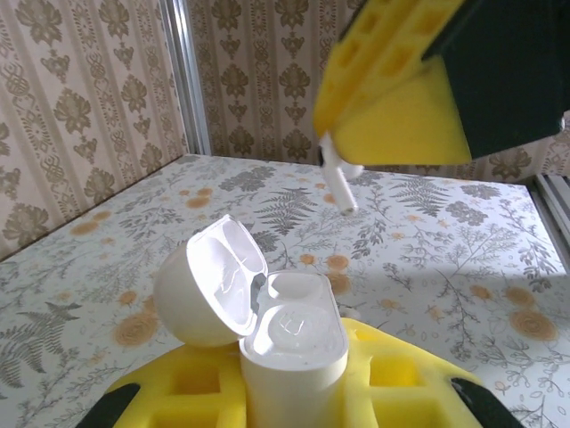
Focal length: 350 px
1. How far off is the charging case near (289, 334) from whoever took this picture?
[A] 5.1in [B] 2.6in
[B]
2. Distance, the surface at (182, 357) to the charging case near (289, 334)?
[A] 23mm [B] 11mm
[A]
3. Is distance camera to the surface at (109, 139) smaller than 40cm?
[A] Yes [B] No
[B]
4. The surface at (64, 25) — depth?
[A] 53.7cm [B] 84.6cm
[A]
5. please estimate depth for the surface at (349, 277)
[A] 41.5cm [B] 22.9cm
[A]
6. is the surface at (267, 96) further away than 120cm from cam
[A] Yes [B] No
[B]
